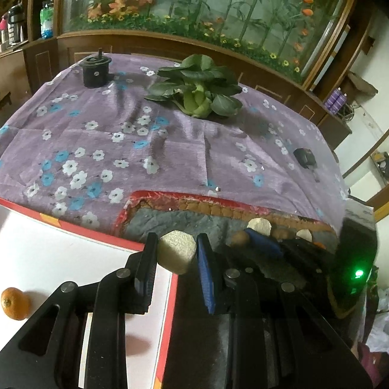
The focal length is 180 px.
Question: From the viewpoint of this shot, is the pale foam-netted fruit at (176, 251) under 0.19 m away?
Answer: yep

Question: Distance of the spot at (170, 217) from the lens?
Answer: 20.5 cm

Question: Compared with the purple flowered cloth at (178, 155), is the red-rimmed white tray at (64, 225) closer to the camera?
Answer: yep

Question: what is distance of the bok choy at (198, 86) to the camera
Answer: 28.4 cm

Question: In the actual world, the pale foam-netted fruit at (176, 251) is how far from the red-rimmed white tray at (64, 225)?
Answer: 11.9 cm

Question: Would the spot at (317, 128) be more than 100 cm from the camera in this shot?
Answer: nope

